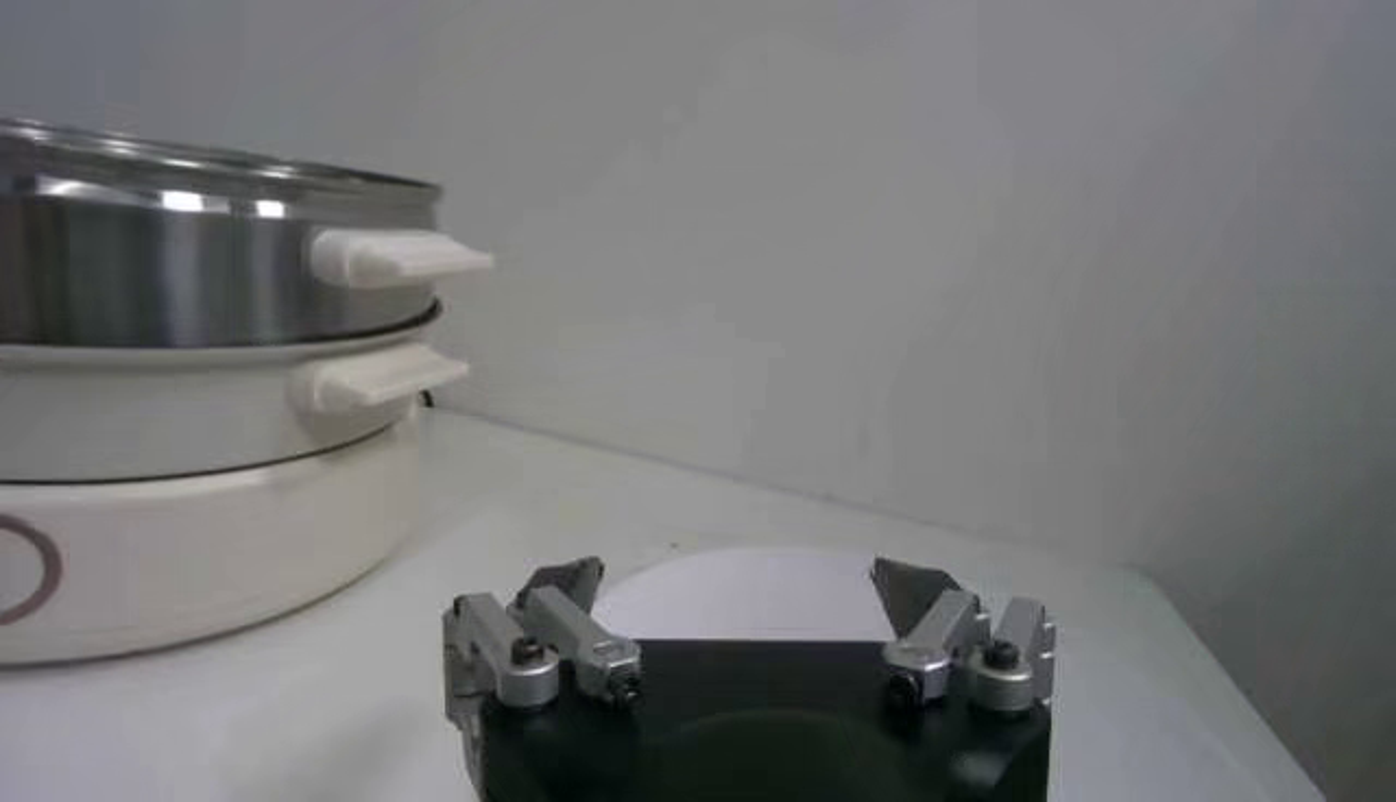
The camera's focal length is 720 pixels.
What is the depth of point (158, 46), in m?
0.672
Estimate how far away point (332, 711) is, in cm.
31.5
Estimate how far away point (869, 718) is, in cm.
14.2
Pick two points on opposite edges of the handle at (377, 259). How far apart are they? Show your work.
True span: about 9.0 cm
Edges: (310, 259), (491, 259)
Span in the image = 491 - 310 = 181 px
